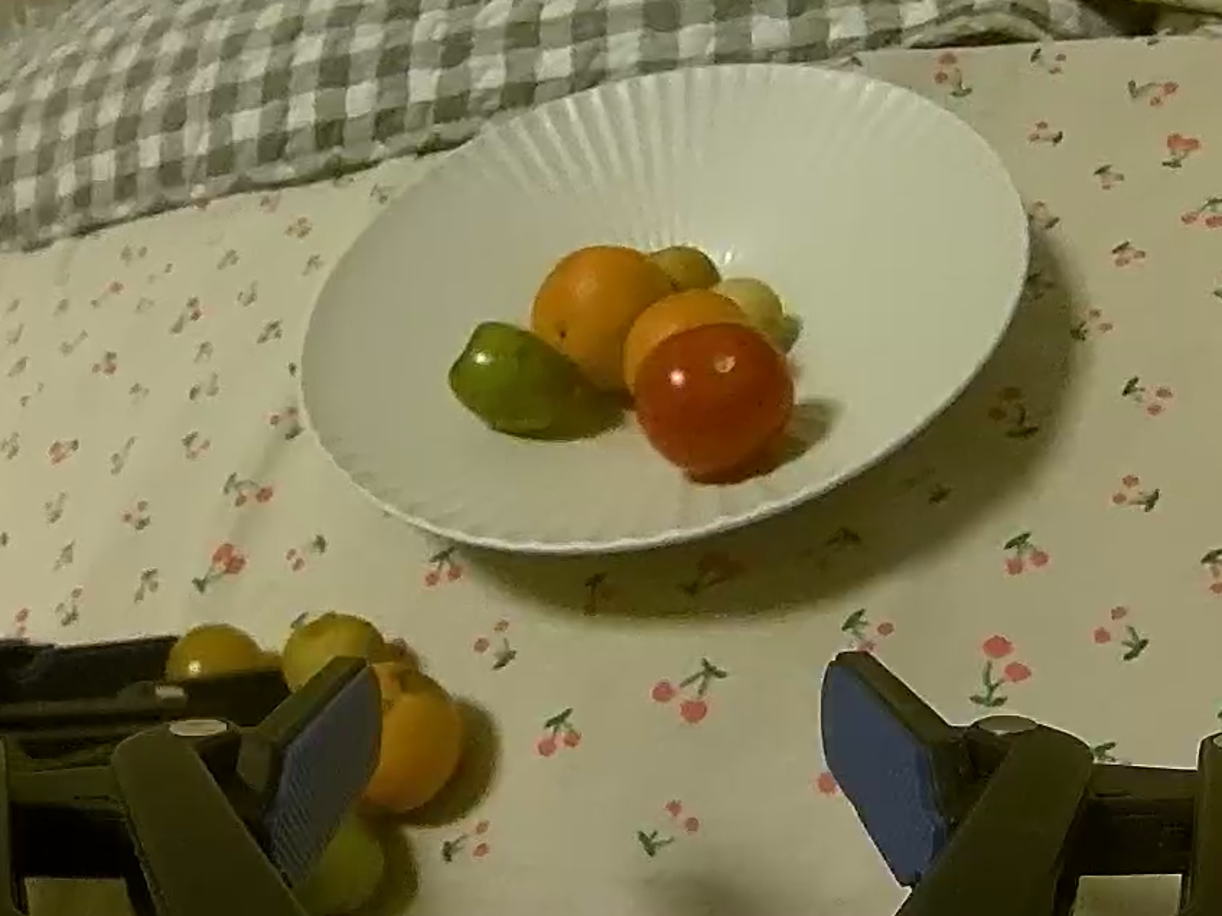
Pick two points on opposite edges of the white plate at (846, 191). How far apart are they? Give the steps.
True span: about 20.7 cm
Edges: (308, 420), (1017, 197)
Span in pixels = sqrt((1017 - 308)^2 + (420 - 197)^2) = 743 px
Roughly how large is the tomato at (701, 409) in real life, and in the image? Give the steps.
True span: about 3.5 cm
Edges: (665, 455), (761, 336)
Span in pixels = sqrt((761 - 665)^2 + (455 - 336)^2) = 153 px
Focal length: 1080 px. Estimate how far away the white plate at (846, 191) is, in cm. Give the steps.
Distance from the camera = focal length * true span / span in pixels = 1080 * 20.7 / 743 = 30.1 cm
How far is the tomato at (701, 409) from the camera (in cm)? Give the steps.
Distance from the camera = focal length * true span / span in pixels = 1080 * 3.5 / 153 = 24.7 cm
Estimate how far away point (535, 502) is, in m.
0.267
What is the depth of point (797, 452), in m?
0.255
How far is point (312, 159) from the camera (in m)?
0.473
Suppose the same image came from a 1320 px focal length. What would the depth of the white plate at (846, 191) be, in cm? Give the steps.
Distance from the camera = focal length * true span / span in pixels = 1320 * 20.7 / 743 = 36.8 cm
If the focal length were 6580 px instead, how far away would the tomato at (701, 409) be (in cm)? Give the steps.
Distance from the camera = focal length * true span / span in pixels = 6580 * 3.5 / 153 = 150.5 cm
